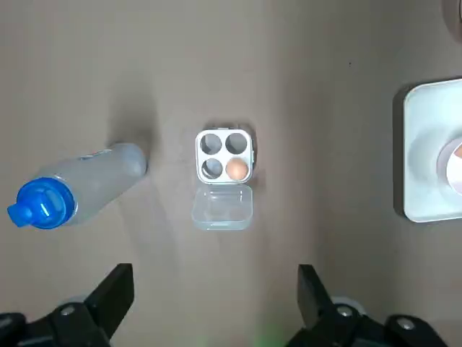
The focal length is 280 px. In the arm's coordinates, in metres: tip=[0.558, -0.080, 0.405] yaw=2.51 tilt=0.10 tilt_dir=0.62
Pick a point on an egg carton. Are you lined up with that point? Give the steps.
Egg carton: pixel (223, 155)
Going straight down, the gripper lands at: (237, 161)
Gap right in the picture ≈ -0.026 m
Gap up in the picture ≈ 0.010 m
Picture right, in the arm's axes = (cos(yaw), sin(yaw)) = (cos(2.51), sin(2.51)) = (-0.807, 0.590)
Picture up, in the arm's axes = (-sin(yaw), cos(yaw)) = (-0.590, -0.807)
Move = gap right × picture right + gap up × picture up = -0.026 × (-0.807, 0.590) + 0.010 × (-0.590, -0.807) = (0.015, -0.023) m
New position = tip + move = (0.558, -0.080) + (0.015, -0.023) = (0.573, -0.103) m
Length of the move = √(0.015² + (-0.023)²) = 0.027 m
Lined up (within 0.02 m)? 0.027 ≥ 0.02, so no
